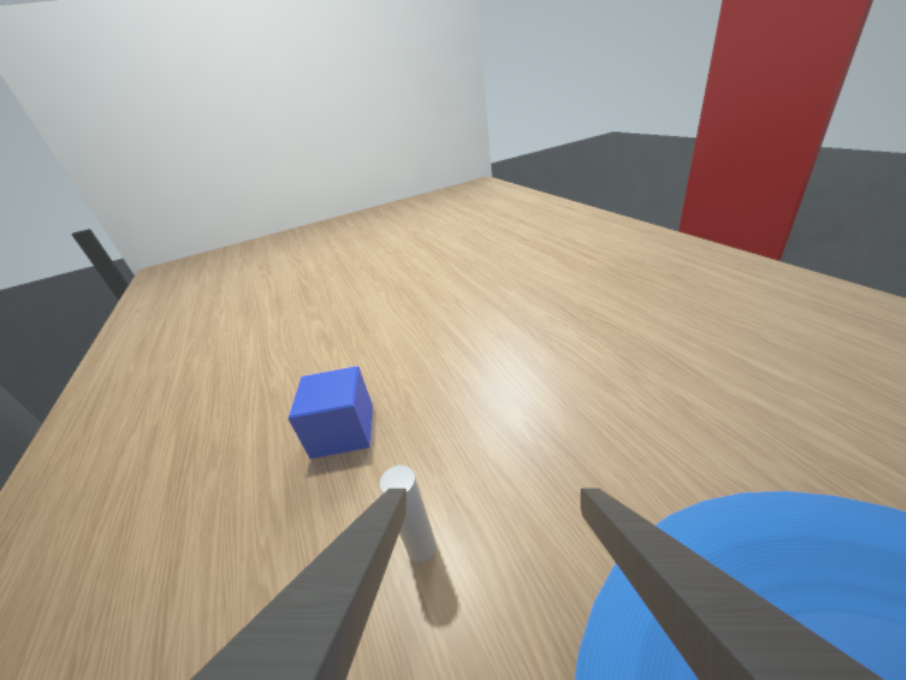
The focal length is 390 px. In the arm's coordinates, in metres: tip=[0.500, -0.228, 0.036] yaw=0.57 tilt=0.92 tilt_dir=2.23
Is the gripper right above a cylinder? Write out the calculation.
Cylinder: at (416, 516)
Going straight down, the gripper lands at: (507, 602)
Offset right in the picture: about -0.042 m
Offset up in the picture: about 0.025 m
Picture right, in the arm's axes = (cos(yaw), sin(yaw)) = (cos(0.57), sin(0.57)) = (0.842, 0.540)
Picture up, in the arm's axes = (-sin(yaw), cos(yaw)) = (-0.540, 0.842)
Move = offset right * picture right + offset up * picture up = -0.042 * (0.842, 0.540) + 0.025 * (-0.540, 0.842) = (-0.049, -0.002) m
New position = tip + move = (0.500, -0.228) + (-0.049, -0.002) = (0.451, -0.230) m
Distance to move = sqrt((-0.049)^2 + (-0.002)^2) = 0.049 m
Lined up (within 0.02 m)? 0.049 >= 0.02, so no
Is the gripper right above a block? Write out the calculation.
Block: at (331, 412)
Going straight down, the gripper lands at: (507, 602)
Offset right in the picture: about -0.112 m
Offset up in the picture: about 0.107 m
Picture right, in the arm's axes = (cos(yaw), sin(yaw)) = (cos(0.57), sin(0.57)) = (0.842, 0.540)
Picture up, in the arm's axes = (-sin(yaw), cos(yaw)) = (-0.540, 0.842)
Move = offset right * picture right + offset up * picture up = -0.112 * (0.842, 0.540) + 0.107 * (-0.540, 0.842) = (-0.152, 0.030) m
New position = tip + move = (0.500, -0.228) + (-0.152, 0.030) = (0.348, -0.198) m
Distance to move = sqrt((-0.152)^2 + 0.030^2) = 0.155 m
Lined up (within 0.02 m)? 0.155 >= 0.02, so no
